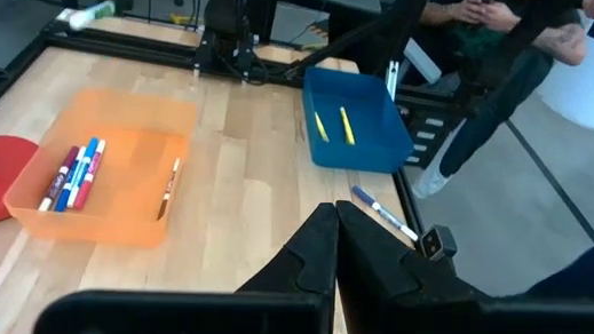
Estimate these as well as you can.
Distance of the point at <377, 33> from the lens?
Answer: 819 millimetres
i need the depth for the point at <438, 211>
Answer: 1896 millimetres
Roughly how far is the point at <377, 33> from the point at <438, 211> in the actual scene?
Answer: 1313 millimetres
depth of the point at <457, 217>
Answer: 1893 millimetres
